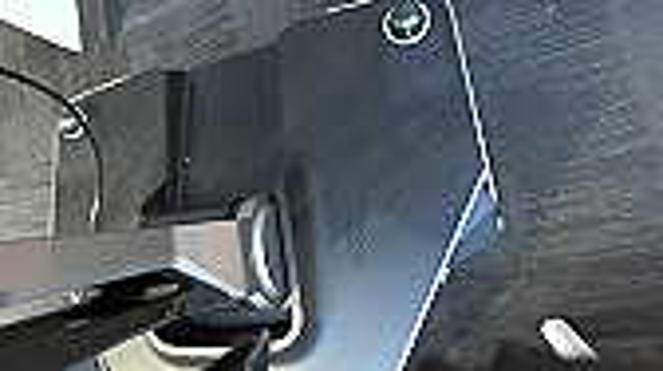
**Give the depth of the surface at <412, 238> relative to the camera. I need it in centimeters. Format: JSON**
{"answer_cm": 38.6}

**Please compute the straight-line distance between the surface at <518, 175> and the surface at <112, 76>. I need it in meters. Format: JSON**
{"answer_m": 0.990}

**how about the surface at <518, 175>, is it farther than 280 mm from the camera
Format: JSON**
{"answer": true}

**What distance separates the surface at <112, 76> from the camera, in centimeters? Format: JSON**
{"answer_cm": 90.1}

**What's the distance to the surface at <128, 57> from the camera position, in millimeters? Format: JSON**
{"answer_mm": 890}

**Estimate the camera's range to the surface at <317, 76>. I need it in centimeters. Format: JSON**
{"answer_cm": 45.3}

